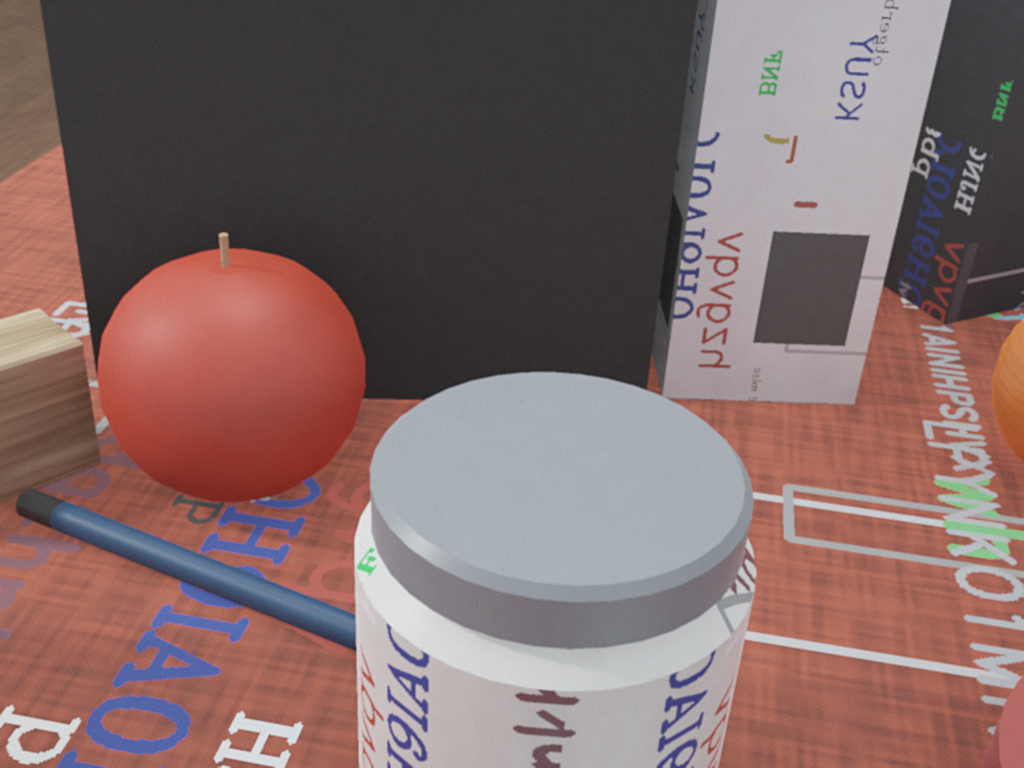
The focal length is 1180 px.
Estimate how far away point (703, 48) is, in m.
0.39
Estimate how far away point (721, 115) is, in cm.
38.8
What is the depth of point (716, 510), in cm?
22.5
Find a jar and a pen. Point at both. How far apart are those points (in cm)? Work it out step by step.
Jar: pixel (551, 580), depth ≈ 20.5 cm
Pen: pixel (191, 567), depth ≈ 33.7 cm
Offset in the image plane ≈ 10.0 cm
Depth offset = 33.7 − 20.5 = 13.2 cm
Total distance = √(offset in the image plane² + depth offset²) = √(10.0² + 13.2²) = 16.6 cm
